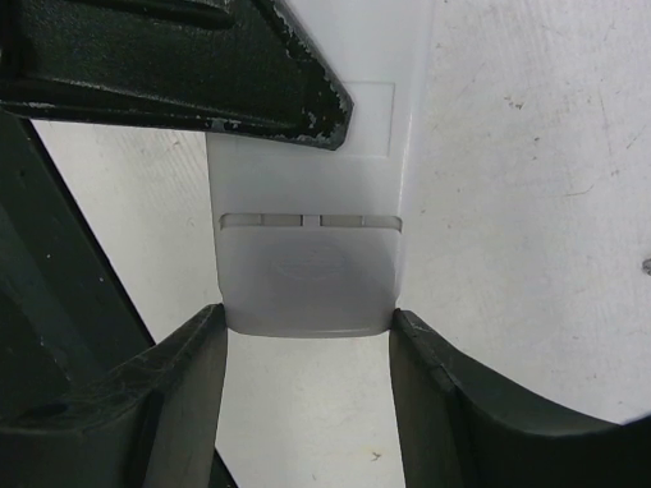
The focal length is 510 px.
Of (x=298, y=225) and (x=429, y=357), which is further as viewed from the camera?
(x=298, y=225)

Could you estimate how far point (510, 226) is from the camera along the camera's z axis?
323mm

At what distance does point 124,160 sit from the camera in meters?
0.296

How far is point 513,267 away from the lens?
0.332 meters

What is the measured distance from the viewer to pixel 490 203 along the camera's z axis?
1.041 ft

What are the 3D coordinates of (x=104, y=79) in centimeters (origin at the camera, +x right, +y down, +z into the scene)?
(-4.4, -3.3, 10.0)

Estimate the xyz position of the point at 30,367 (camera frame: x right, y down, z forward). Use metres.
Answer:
(-0.200, 0.083, 0.333)

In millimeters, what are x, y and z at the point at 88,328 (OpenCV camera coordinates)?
(-156, 56, 328)

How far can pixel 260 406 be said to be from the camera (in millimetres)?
355

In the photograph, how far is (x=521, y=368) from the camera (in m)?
0.357

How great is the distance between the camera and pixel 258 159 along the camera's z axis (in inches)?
4.95

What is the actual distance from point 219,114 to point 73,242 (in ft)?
0.806

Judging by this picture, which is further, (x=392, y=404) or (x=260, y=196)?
(x=392, y=404)

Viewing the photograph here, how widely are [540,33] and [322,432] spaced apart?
296mm

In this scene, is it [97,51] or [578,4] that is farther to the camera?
[578,4]

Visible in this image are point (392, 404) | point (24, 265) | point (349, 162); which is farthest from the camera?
point (392, 404)

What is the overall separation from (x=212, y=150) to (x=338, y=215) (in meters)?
0.036

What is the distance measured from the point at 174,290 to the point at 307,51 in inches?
9.77

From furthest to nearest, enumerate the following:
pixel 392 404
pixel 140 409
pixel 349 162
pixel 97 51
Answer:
pixel 392 404 → pixel 349 162 → pixel 97 51 → pixel 140 409

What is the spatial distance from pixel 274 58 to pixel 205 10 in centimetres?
1.6

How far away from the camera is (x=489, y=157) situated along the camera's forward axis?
308 millimetres

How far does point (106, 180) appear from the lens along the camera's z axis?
0.982ft

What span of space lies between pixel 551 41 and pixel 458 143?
76mm
